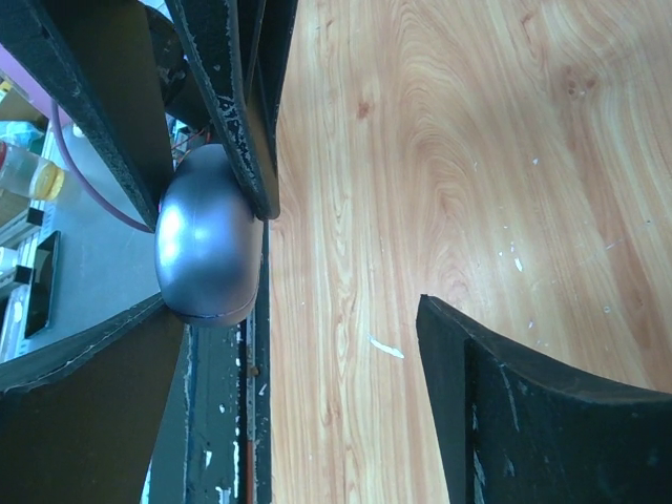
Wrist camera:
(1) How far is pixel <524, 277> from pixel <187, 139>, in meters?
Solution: About 0.42 meters.
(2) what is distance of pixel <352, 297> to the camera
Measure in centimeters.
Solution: About 35 centimeters.
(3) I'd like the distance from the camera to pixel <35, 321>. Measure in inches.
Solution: About 26 inches.
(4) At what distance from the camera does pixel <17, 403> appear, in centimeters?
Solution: About 7 centimeters.
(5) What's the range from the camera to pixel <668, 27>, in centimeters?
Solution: About 28 centimeters.
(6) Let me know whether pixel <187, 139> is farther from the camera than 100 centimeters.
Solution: No.
